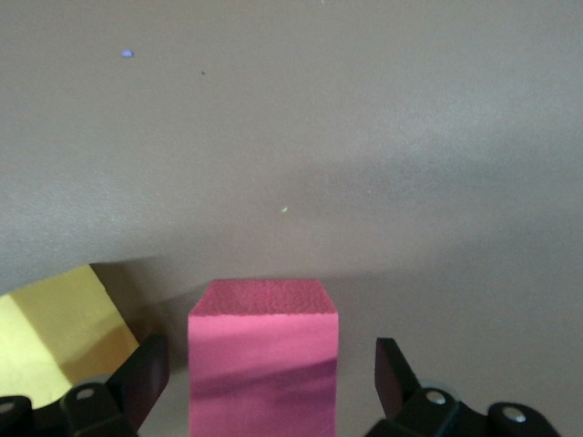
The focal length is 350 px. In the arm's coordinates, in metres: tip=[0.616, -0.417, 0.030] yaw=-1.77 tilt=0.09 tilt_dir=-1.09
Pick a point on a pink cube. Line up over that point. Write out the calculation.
Pink cube: at (262, 360)
Spot straight below the gripper: (272, 355)
Offset right in the picture ≈ -0.004 m
Offset up in the picture ≈ 0.008 m
Picture right, in the arm's axes = (cos(yaw), sin(yaw)) = (cos(-1.77), sin(-1.77)) = (-0.198, -0.980)
Picture up, in the arm's axes = (-sin(yaw), cos(yaw)) = (0.980, -0.198)
Move = offset right × picture right + offset up × picture up = -0.004 × (-0.198, -0.980) + 0.008 × (0.980, -0.198) = (0.009, 0.002) m
Target = tip + move = (0.616, -0.417) + (0.009, 0.002) = (0.625, -0.415) m
Length of the move = √(0.009² + 0.002²) = 0.009 m
Lined up to begin with (within 0.02 m)? 0.009 < 0.02, so yes
